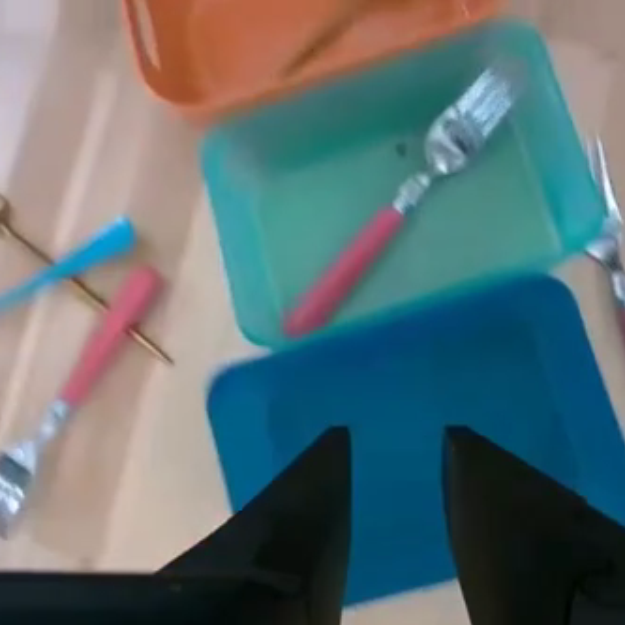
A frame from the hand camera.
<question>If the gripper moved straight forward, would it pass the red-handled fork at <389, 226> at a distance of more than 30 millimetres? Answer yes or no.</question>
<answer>no</answer>
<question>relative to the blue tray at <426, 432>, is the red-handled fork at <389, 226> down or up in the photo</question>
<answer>up</answer>
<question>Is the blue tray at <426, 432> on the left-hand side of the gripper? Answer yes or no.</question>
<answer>no</answer>
